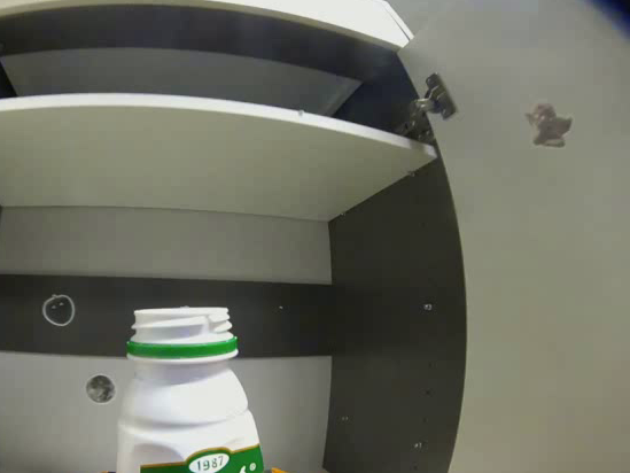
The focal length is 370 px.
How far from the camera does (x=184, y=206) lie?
19.62 inches

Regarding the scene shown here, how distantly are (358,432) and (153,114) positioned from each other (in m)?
0.486

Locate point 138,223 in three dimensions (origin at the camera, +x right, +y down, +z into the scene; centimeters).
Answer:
(-24.7, -2.7, 47.9)

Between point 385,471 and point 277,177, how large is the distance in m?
0.422

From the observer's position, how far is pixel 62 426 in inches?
13.27

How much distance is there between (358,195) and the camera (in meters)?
0.503

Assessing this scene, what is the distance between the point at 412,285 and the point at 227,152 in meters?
0.256

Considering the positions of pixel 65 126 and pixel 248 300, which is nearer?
pixel 65 126

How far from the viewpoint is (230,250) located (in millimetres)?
527

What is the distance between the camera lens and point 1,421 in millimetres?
294

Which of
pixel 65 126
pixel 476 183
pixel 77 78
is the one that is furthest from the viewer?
pixel 77 78

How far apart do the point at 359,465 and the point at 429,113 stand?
0.493 meters

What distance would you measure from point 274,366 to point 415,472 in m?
0.270

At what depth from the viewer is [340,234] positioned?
0.571m

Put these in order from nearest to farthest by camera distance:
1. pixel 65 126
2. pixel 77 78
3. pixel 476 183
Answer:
pixel 65 126
pixel 476 183
pixel 77 78

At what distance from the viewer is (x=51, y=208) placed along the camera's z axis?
42.6 centimetres

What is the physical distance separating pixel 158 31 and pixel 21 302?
0.440m

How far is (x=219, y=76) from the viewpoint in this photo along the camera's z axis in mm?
452

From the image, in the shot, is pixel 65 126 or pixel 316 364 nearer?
pixel 65 126

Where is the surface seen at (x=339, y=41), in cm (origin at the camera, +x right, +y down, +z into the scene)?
(5.4, -26.9, 39.6)

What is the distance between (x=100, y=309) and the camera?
1.364 feet

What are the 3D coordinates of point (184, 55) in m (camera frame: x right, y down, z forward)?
(-0.136, -0.266, 0.394)
